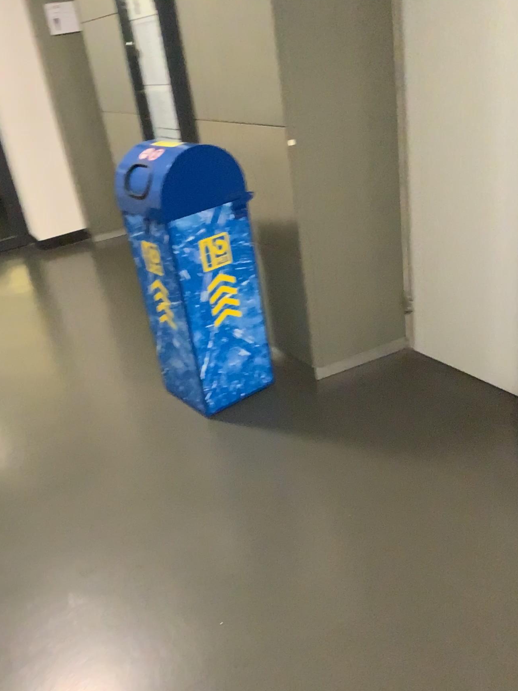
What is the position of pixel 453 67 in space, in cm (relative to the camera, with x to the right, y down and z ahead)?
(68, -97, 222)

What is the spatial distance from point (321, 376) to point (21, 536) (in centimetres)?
136

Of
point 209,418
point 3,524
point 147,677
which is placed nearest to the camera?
point 147,677

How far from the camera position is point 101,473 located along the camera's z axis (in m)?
2.45

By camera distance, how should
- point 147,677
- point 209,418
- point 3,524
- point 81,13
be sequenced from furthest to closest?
point 81,13 > point 209,418 > point 3,524 > point 147,677

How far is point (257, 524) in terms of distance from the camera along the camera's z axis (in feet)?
6.81

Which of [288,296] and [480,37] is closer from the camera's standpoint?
[480,37]

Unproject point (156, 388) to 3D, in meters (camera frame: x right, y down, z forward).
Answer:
(-0.48, 0.20, 2.98)

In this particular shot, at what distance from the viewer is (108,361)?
10.9 feet

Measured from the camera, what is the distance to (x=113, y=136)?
13.5ft

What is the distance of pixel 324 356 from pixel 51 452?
122 centimetres

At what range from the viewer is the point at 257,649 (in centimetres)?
165

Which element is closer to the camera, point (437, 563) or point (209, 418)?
point (437, 563)

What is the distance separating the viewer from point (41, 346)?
3.61 m

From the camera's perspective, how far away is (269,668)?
1.60 meters

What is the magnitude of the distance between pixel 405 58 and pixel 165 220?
1.10m

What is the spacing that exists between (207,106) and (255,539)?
1.90 meters

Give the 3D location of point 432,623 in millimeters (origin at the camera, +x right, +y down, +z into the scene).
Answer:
(443, 710, 1646)

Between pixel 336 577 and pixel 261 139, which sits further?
pixel 261 139

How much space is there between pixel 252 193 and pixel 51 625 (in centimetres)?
176

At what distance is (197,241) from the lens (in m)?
2.41

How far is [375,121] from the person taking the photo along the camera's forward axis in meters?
2.47

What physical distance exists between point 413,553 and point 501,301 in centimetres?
104
